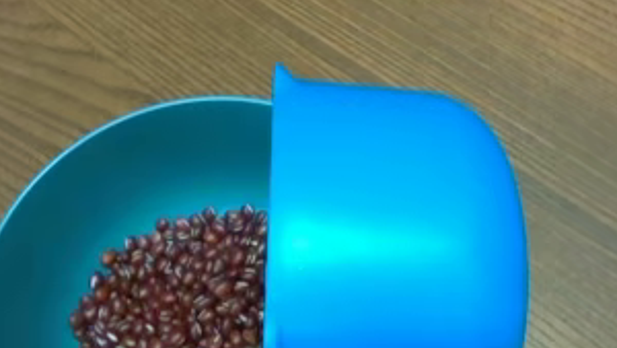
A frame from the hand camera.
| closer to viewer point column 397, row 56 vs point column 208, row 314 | Point column 208, row 314 |
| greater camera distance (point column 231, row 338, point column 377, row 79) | Point column 377, row 79 |
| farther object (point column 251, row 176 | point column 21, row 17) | Point column 21, row 17 |
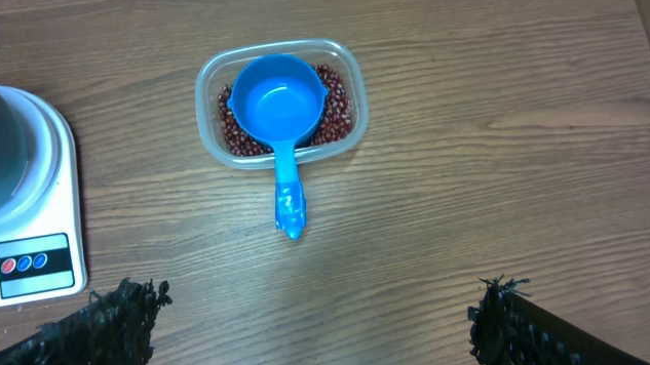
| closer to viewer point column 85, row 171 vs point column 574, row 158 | Point column 85, row 171 |
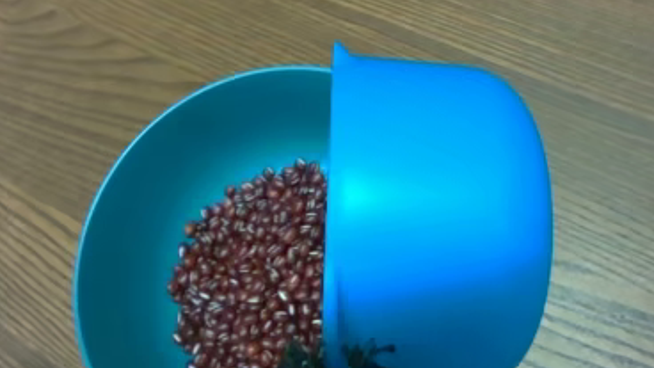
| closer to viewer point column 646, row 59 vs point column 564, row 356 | Point column 564, row 356 |
